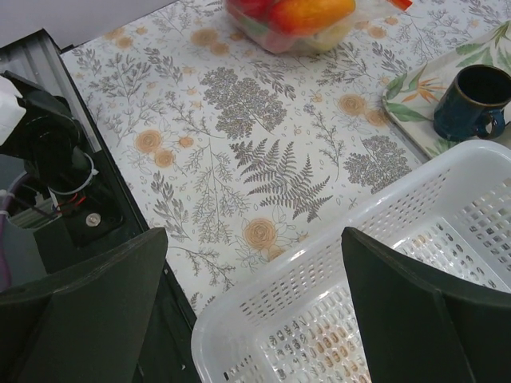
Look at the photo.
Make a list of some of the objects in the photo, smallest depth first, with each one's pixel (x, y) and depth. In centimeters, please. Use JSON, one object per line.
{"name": "white plastic basket", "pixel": [295, 321], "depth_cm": 34.4}
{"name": "dark blue mug", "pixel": [473, 104], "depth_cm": 34.8}
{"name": "clear bag of peppers", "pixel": [301, 26], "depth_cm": 40.4}
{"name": "leaf patterned tray", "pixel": [410, 100], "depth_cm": 45.3}

